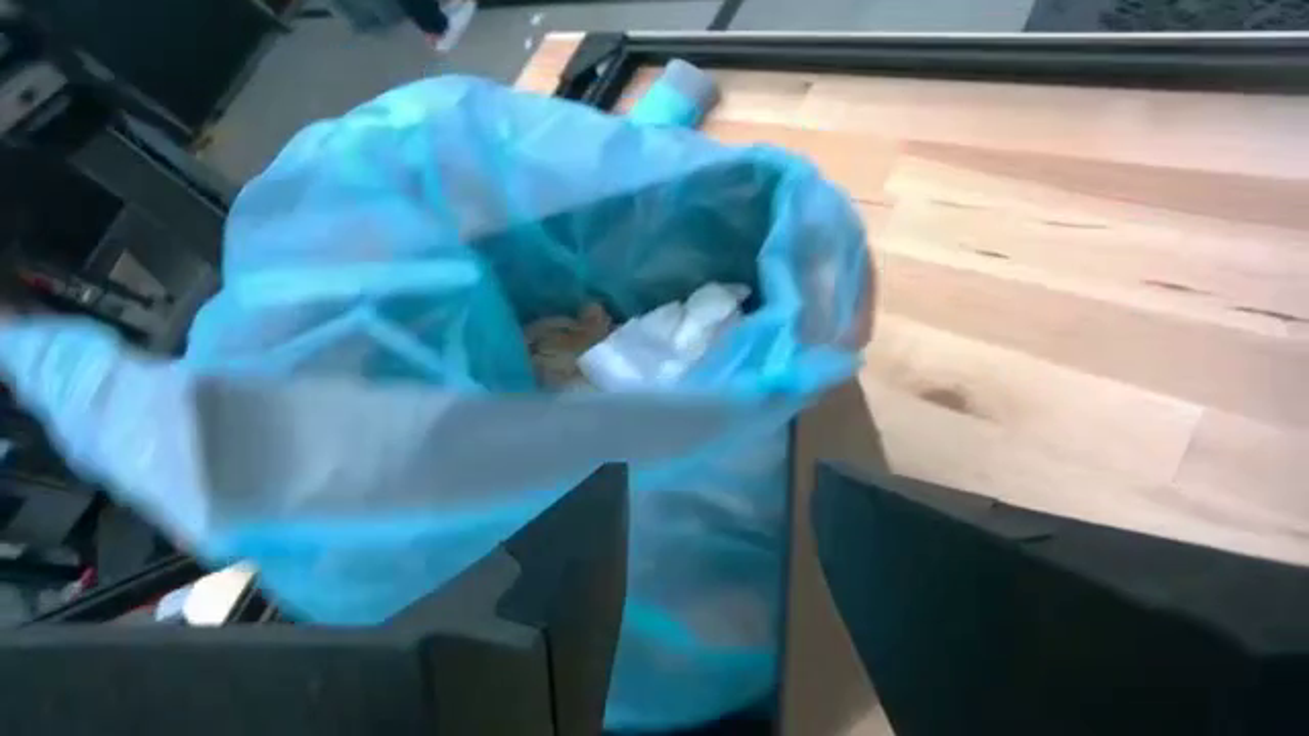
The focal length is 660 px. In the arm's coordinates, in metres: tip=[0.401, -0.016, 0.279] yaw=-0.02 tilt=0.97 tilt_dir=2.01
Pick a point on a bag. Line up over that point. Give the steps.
Bag: at (475, 207)
Where the gripper would land: (997, 637)
Error right in the image ~ -0.110 m
Error up in the image ~ 0.133 m
Image right, in the arm's axes = (cos(yaw), sin(yaw)) = (cos(-0.02), sin(-0.02)) = (1.000, -0.020)
Image up, in the arm's axes = (-sin(yaw), cos(yaw)) = (0.020, 1.000)
Move = error right * image right + error up * image up = -0.110 * (1.000, -0.020) + 0.133 * (0.020, 1.000) = (-0.107, 0.135) m
Target = tip + move = (0.401, -0.016) + (-0.107, 0.135) = (0.294, 0.119) m
Length of the move = sqrt((-0.107)**2 + 0.135**2) = 0.172 m
Already lined up (within 0.02 m)? 0.172 >= 0.02, so no
